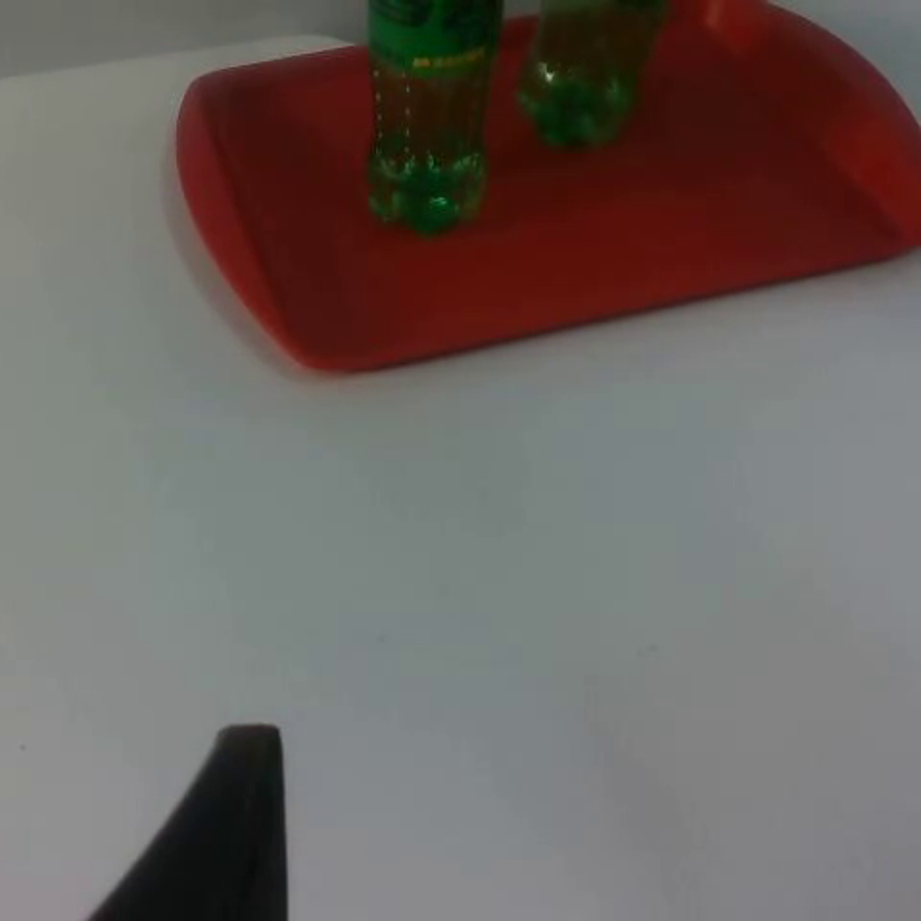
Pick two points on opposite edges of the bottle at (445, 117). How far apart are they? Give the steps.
Physical span ≈ 5.3 cm
Endpoints: (375, 117), (484, 117)
Span in the image = 484 - 375 = 109 px
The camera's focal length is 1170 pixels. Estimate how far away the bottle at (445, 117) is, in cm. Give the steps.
Distance = focal length · physical span / span in the image = 1170 · 5.3 / 109 = 56.9 cm
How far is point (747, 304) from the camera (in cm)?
58.4
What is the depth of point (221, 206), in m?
0.61
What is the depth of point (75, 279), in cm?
60.4
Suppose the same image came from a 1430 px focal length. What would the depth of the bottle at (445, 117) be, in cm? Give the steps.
Distance = focal length · physical span / span in the image = 1430 · 5.3 / 109 = 69.5 cm
